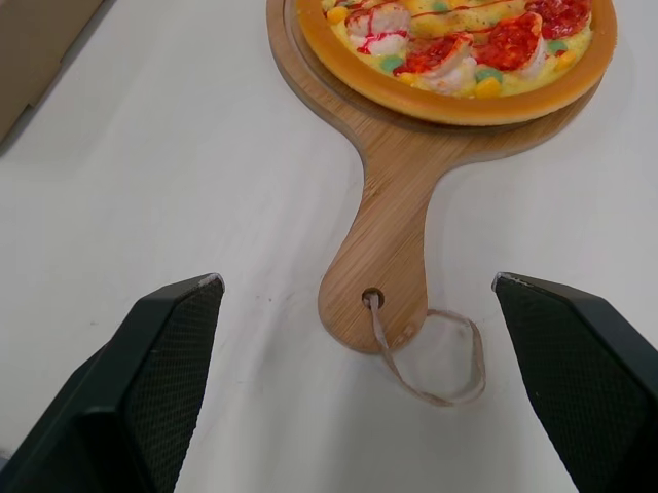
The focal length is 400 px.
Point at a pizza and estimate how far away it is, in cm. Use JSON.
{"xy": [460, 48], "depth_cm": 18.4}
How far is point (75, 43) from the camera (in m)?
0.213
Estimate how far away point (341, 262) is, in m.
0.161
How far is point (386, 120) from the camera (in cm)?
18.3
